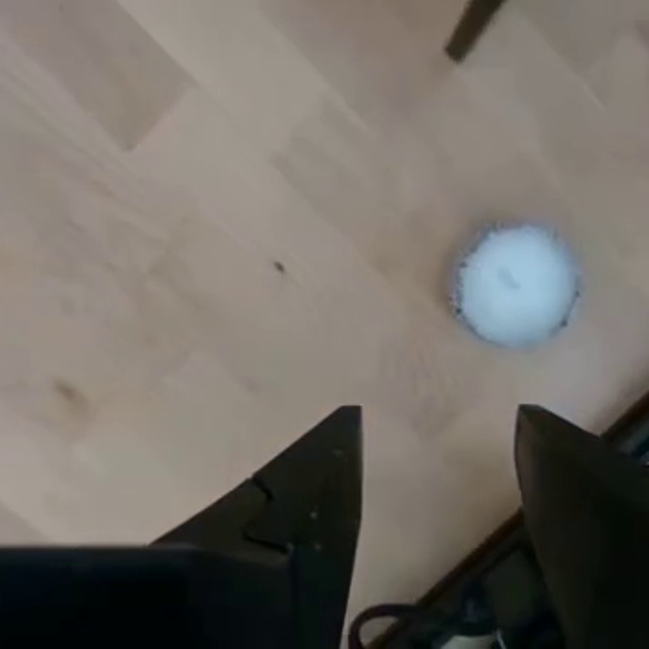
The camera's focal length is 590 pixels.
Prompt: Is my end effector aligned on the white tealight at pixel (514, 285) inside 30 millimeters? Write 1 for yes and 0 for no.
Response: 0

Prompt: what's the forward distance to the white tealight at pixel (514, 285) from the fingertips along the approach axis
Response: To be level with the white tealight at pixel (514, 285), the gripper must still advance 172 millimeters.

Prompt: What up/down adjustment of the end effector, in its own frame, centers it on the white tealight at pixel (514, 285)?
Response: The gripper's vertical error to the white tealight at pixel (514, 285), expressed in its own frame, is 23 millimeters down.

